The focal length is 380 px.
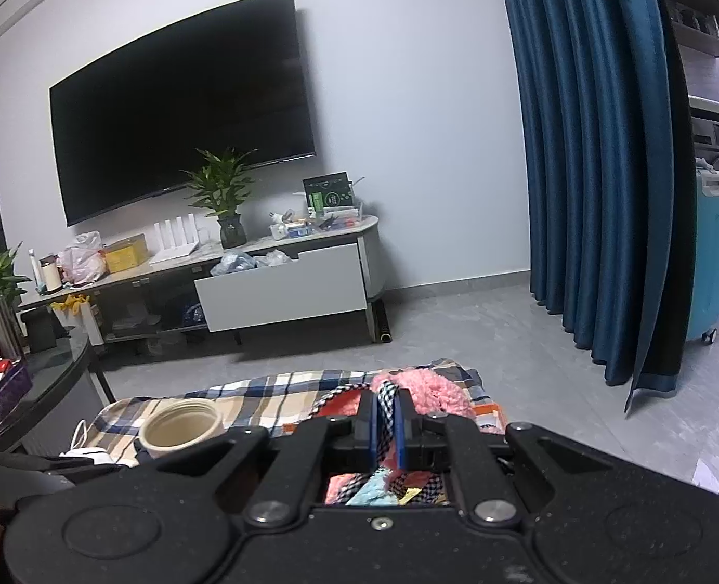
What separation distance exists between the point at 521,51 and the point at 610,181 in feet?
2.62

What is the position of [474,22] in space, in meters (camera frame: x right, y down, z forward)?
(0.514, -1.255, 1.408)

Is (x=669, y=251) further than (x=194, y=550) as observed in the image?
Yes

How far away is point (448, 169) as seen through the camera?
167.1 cm

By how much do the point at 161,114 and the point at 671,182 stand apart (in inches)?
77.56

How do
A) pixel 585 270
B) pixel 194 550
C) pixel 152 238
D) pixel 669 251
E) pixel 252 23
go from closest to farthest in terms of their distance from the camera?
pixel 194 550 < pixel 669 251 < pixel 585 270 < pixel 252 23 < pixel 152 238

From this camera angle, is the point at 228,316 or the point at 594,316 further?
the point at 228,316

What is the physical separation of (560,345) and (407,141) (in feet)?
3.54

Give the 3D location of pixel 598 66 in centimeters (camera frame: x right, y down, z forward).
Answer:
(63.9, -62.2, 76.5)

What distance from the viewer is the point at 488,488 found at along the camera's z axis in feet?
0.20

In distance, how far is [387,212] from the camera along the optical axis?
5.762ft

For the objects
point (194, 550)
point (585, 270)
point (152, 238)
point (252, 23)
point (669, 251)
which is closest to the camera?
point (194, 550)

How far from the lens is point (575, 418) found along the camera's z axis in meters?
0.88

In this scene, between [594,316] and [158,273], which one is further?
[158,273]

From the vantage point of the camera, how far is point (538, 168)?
4.600 ft

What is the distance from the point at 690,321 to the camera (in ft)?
2.96

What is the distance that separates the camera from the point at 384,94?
5.146 ft

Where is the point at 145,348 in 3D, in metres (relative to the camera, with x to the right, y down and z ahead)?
(-1.093, 0.279, 1.738)

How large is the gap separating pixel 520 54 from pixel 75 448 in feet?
6.00

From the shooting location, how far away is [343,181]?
5.269 ft

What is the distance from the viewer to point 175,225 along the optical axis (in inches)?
68.18

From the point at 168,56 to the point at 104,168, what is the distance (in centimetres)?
66.3

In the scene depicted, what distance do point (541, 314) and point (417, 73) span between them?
119.2 cm
